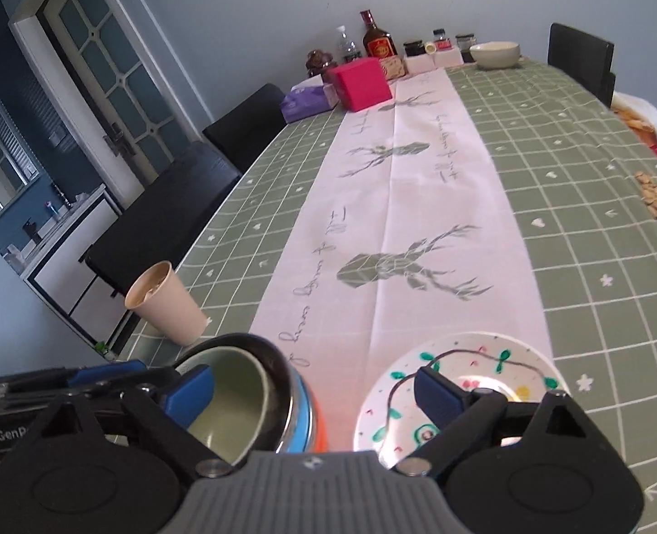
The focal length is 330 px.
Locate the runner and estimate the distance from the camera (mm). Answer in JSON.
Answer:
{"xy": [411, 210], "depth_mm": 405}

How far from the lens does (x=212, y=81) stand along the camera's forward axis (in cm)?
117.7

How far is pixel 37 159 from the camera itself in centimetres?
160.8

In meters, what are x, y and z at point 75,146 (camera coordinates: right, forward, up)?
(-1.460, 1.497, 0.739)

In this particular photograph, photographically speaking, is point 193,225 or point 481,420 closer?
point 481,420

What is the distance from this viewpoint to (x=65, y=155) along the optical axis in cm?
155.6

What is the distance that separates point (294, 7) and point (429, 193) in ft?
3.183

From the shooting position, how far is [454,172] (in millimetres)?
436

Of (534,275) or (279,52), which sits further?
(279,52)

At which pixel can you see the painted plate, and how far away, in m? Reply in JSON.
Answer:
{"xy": [520, 369], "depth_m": 0.200}

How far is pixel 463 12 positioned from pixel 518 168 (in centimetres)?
82.5

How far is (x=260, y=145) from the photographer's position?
0.880 m

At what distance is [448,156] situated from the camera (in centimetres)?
47.2

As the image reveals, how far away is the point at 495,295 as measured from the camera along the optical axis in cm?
27.3

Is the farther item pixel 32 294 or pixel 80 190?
pixel 80 190

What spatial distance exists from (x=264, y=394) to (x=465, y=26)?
46.84 inches

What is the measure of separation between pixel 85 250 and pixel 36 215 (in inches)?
23.75

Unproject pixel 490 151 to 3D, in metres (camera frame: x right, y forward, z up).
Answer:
(0.240, 0.445, 0.173)

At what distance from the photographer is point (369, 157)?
1.850ft
